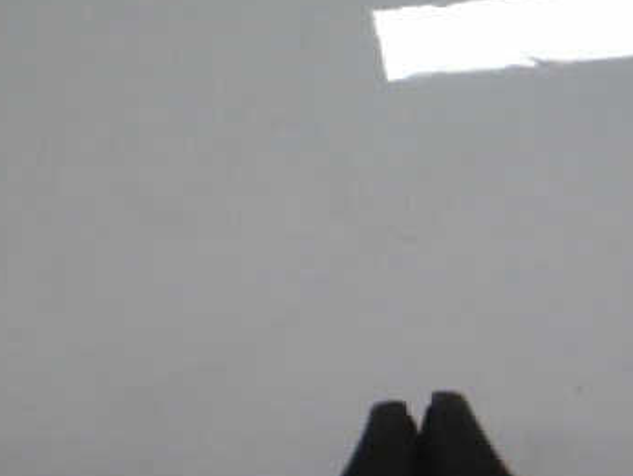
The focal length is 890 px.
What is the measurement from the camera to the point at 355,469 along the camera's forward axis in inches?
3.72

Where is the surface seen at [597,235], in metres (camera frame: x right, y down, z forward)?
(0.092, -0.001, 0.285)

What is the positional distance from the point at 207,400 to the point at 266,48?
0.422 feet

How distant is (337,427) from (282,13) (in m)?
0.15

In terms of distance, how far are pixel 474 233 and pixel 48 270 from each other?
0.15 m

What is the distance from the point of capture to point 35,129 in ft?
1.17

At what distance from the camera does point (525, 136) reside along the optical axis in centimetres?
30.0

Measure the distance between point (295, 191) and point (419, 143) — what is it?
0.05m

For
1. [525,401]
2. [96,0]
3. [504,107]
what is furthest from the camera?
[96,0]

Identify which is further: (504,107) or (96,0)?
(96,0)

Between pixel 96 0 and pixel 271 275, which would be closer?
pixel 271 275

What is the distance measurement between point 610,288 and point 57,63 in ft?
0.74

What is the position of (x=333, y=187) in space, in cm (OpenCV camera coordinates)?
(0.6, -1.8, 31.5)

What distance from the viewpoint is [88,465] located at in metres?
0.32

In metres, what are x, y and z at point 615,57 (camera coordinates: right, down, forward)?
(0.102, -0.062, 0.297)

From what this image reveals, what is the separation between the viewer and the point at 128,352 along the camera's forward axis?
321mm

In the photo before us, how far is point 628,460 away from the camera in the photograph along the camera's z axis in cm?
26.7

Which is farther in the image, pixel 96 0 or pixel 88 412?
pixel 96 0

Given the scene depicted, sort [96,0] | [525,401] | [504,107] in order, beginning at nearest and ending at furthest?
1. [525,401]
2. [504,107]
3. [96,0]

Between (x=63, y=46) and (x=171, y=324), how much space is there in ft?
0.40

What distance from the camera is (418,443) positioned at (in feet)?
0.33

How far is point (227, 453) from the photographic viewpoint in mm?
303

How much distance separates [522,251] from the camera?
29.1cm
